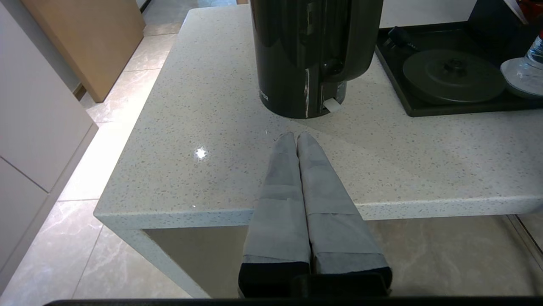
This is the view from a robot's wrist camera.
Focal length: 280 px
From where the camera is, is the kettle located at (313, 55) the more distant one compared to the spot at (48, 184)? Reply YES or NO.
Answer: NO.
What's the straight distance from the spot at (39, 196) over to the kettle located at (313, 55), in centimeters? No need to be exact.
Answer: Approx. 179 cm.
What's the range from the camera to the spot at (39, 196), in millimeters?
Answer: Approx. 1490 mm.
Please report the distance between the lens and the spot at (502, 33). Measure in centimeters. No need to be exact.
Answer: Approx. 44 cm.
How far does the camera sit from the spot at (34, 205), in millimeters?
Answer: Approx. 1460 mm.
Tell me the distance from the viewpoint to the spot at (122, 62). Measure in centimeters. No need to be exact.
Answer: Approx. 254 cm.
